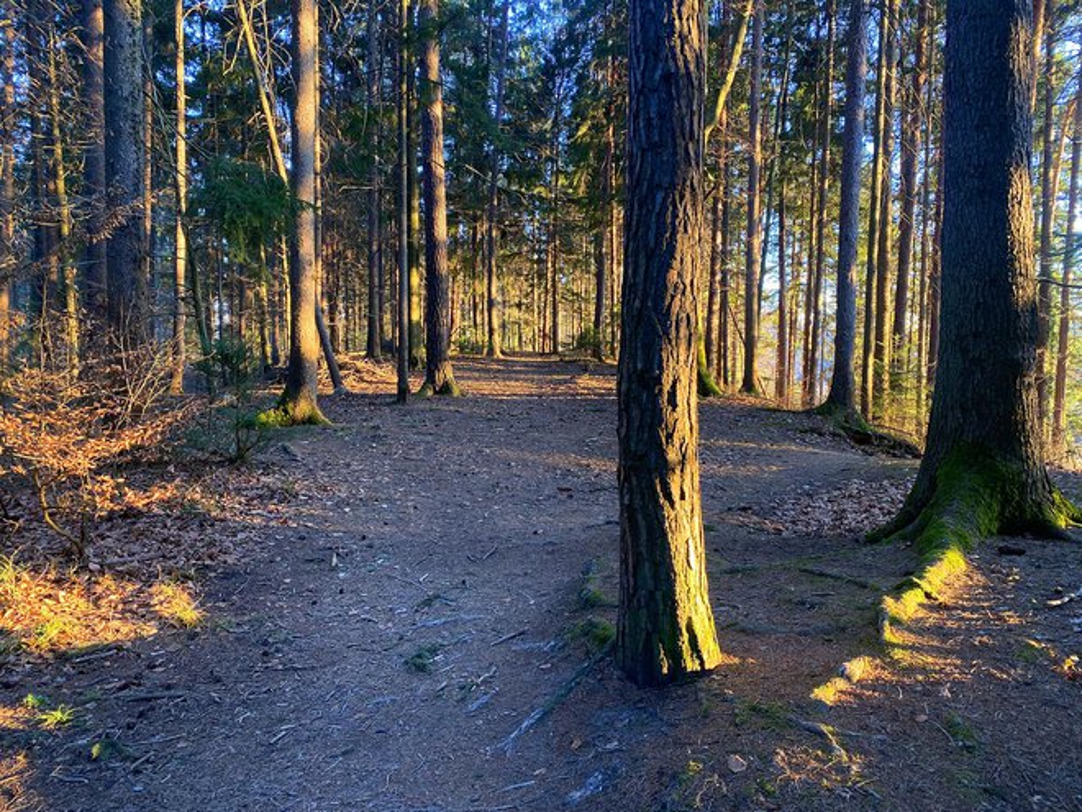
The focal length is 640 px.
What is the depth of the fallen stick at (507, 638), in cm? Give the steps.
Opposite edges: (490, 644), (527, 630)
True size ≈ 29.7 cm
Apparent size = √((527 - 490)² + (644 - 630)²) = 40 px
Distance = focal length · true size / apparent size = 640 · 29.7 / 40 = 475.2 cm
